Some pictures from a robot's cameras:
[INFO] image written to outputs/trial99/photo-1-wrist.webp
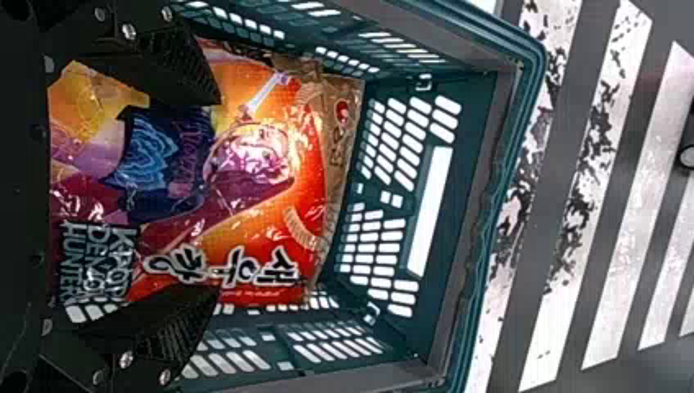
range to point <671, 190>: 2.64 meters.
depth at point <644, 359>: 3.08 meters.
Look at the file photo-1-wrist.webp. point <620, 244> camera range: 2.39 meters.
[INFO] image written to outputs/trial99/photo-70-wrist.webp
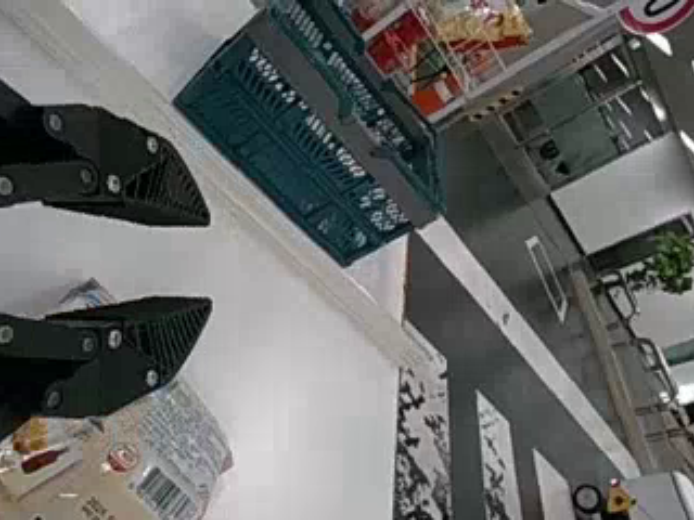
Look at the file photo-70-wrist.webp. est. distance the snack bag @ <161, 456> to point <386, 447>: 0.32 meters.
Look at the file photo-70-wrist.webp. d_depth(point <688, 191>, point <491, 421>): 5.05 meters.
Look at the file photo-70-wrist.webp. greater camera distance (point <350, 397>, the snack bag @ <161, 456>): Point <350, 397>.
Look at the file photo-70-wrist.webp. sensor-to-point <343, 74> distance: 0.66 meters.
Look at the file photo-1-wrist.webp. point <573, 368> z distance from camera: 2.40 meters.
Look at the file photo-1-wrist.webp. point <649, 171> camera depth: 2.38 meters.
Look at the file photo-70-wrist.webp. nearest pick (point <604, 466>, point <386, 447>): Point <386, 447>.
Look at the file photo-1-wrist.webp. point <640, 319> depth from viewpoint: 2.84 meters.
